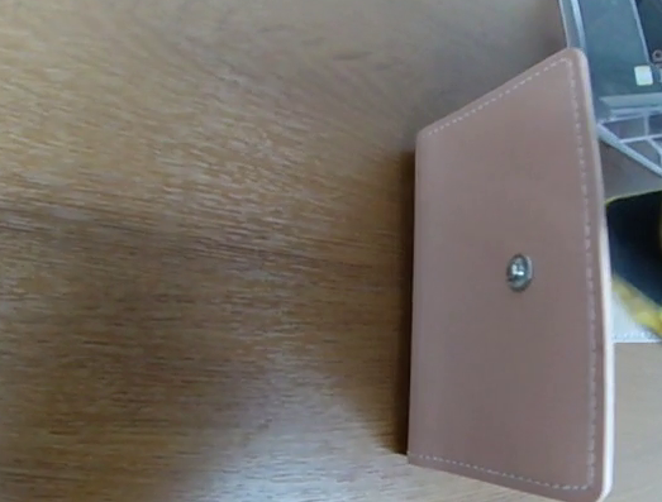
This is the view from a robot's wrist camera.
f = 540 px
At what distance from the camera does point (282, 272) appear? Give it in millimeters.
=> 150 millimeters
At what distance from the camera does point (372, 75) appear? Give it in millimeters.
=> 175 millimeters
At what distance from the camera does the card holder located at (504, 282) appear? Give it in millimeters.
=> 123 millimeters
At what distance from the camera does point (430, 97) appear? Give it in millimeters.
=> 186 millimeters
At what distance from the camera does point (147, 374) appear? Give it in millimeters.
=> 128 millimeters
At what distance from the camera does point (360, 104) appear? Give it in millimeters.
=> 171 millimeters
